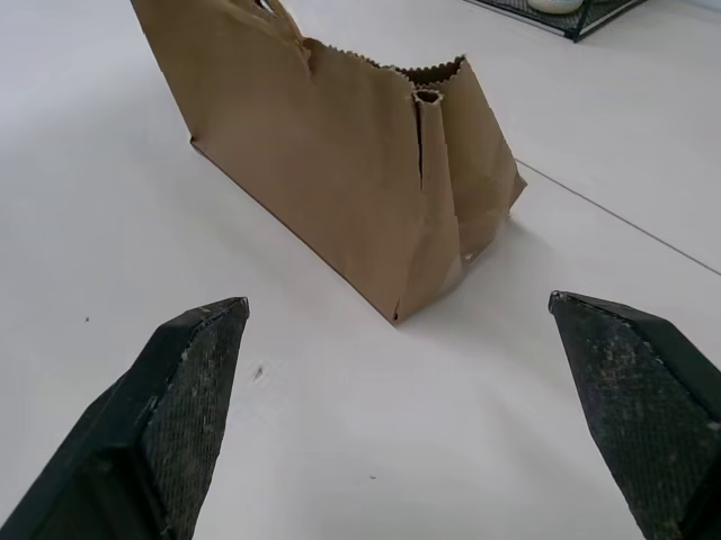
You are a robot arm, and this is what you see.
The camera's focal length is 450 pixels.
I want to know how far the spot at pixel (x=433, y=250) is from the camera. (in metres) 0.183
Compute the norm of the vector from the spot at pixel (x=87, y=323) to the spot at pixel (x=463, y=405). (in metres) 0.192
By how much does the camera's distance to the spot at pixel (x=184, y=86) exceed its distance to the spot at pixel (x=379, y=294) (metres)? 0.041
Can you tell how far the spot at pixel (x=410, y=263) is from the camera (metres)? 0.187
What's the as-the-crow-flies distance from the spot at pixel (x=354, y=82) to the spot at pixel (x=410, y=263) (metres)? 0.075
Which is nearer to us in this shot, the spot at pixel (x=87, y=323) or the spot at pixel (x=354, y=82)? spot at pixel (x=354, y=82)
